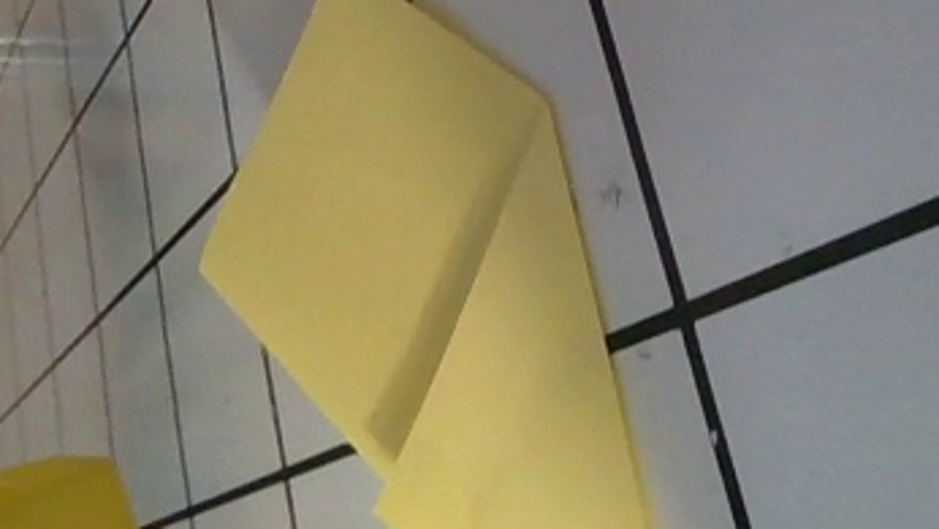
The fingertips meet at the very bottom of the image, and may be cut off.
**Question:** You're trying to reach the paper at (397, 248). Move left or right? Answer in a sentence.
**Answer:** To bring the tool in line with the paper at (397, 248), nudge it left.

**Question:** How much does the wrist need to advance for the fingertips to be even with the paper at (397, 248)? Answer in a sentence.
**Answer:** In the pointing direction, the distance still to close between the jaws and the paper at (397, 248) is 154 millimeters.

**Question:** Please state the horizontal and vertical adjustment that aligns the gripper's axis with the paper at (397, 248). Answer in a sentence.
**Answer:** To line the gripper up with the paper at (397, 248) in its own frame, it should move 60 millimeters to the left and 77 millimeters down.

